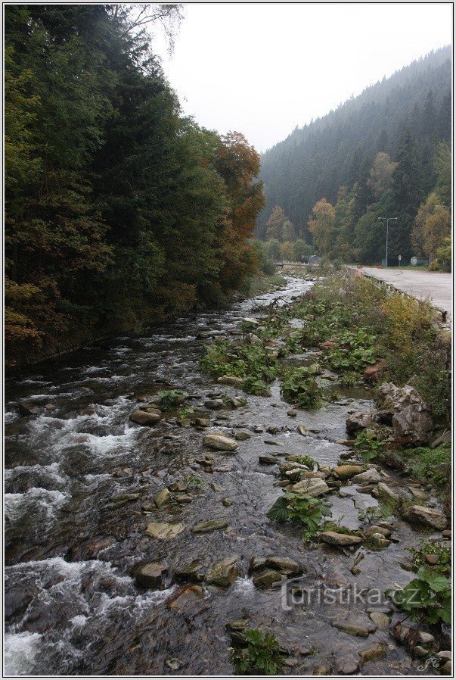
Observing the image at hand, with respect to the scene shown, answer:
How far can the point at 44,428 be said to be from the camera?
27.0 ft

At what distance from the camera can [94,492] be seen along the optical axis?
6008 millimetres

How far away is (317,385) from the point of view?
1056 cm

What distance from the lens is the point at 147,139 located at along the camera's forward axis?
16.7 m

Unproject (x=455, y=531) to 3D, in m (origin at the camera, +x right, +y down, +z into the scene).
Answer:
(2.10, 1.76, 3.81)

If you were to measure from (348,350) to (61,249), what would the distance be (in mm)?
9553

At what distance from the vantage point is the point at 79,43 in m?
12.6

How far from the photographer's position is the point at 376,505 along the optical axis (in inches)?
220

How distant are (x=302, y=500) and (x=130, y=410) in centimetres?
507

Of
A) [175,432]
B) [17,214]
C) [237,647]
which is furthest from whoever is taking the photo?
[17,214]

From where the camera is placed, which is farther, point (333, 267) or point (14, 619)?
point (333, 267)

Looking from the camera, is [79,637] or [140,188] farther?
[140,188]

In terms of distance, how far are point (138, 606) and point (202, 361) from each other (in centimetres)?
910

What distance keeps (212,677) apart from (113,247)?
13.1m

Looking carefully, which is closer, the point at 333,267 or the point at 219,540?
the point at 219,540

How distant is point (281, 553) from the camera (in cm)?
468

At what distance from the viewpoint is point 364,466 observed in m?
6.61

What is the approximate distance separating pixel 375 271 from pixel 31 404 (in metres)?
37.2

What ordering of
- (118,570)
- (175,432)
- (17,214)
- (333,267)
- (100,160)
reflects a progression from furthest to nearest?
(333,267), (100,160), (17,214), (175,432), (118,570)

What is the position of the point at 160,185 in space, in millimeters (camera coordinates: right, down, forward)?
(-2750, -6320, 16875)

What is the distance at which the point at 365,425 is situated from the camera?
780 cm

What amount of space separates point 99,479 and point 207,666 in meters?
3.55

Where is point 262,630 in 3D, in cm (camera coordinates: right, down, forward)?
(30, 258, 367)
